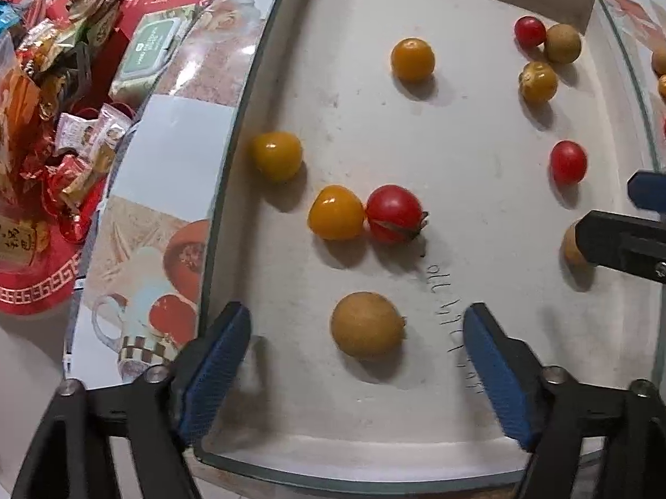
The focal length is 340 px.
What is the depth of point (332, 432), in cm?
12.3
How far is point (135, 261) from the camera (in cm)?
13.8
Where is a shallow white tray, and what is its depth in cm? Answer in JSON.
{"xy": [305, 416], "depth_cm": 12.4}
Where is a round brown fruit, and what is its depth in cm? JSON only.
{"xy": [366, 325], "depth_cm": 11.1}
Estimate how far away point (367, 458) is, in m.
0.113
